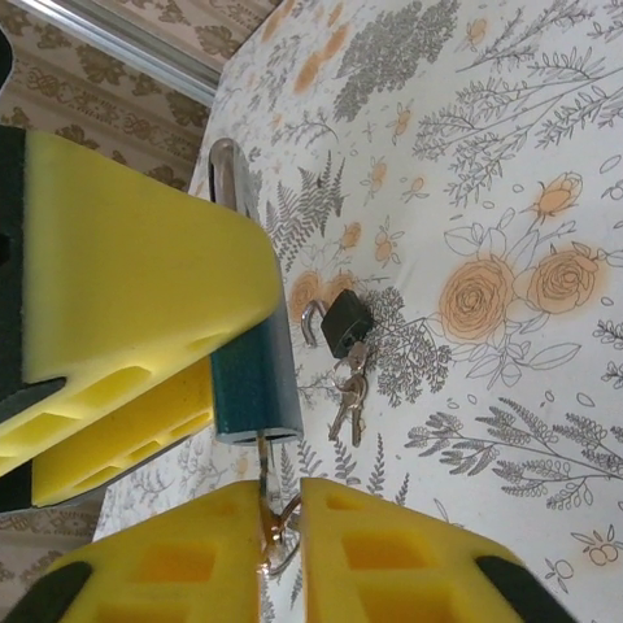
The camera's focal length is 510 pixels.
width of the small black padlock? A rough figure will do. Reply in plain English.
31 millimeters or so.
